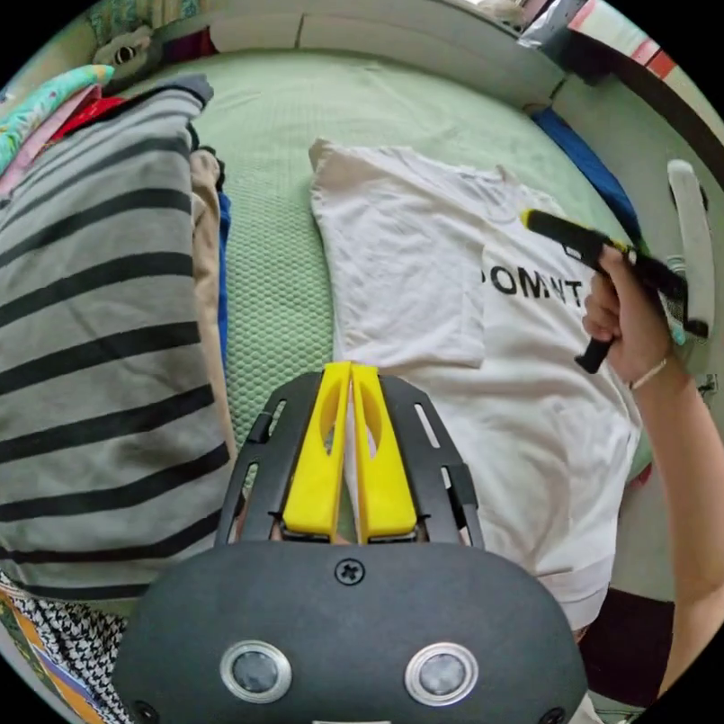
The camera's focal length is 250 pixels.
> i need the depth for the spot at pixel (526, 302)
I need it in cm. Leave out the unit.
31.2
> how far apart the spot at pixel (170, 516) and the spot at pixel (526, 302)
I need it in cm. Leave out the unit.
43.9
> What's the camera depth reading for the spot at pixel (463, 475) (cm)? Leave out the unit.
7.3
> What's the distance to the spot at pixel (170, 516) from the camera position (cm)? Leave out the unit.
10.5
> Answer this for the image: the spot at pixel (468, 226) closer to the camera than the spot at pixel (296, 236)?
no
> Give me the range from the camera to the spot at pixel (523, 308). I need it in cm. Leave out the unit.
30.8
> Guess how far the spot at pixel (336, 198) is from the lens. I need it in cm. Leave out the unit.
27.2
